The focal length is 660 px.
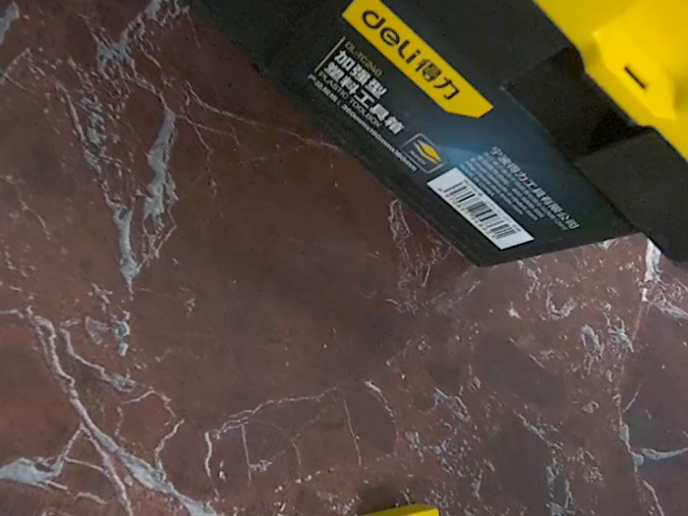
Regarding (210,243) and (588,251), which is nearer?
(210,243)

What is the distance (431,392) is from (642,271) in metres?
0.146

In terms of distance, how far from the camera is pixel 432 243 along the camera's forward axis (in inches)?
11.88

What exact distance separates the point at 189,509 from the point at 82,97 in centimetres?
14.7

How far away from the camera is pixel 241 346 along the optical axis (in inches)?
9.86

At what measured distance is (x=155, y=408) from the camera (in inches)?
9.09

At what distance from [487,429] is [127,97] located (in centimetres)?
20.0

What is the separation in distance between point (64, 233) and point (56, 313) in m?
0.027

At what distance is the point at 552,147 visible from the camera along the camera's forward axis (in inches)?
8.60

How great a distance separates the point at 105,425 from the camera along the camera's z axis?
222mm

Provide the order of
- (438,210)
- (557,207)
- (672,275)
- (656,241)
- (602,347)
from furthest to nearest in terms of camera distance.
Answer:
(672,275), (602,347), (438,210), (557,207), (656,241)

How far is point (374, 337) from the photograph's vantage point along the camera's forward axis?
0.279 meters

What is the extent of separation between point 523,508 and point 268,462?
0.124 meters

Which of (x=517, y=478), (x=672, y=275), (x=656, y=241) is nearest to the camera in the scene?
(x=656, y=241)

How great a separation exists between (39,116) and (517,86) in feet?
0.533

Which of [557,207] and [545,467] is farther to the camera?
[545,467]

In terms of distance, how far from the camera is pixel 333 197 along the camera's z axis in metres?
0.282

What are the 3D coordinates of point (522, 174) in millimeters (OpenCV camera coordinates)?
(60, -26, 237)

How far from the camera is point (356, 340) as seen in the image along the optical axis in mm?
275

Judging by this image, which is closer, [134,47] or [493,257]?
[134,47]

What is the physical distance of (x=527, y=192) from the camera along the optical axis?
0.243 metres

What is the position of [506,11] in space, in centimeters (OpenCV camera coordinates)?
(3.9, -5.6, 17.0)

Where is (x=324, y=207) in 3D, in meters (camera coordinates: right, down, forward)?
(-0.009, -0.019, 0.279)
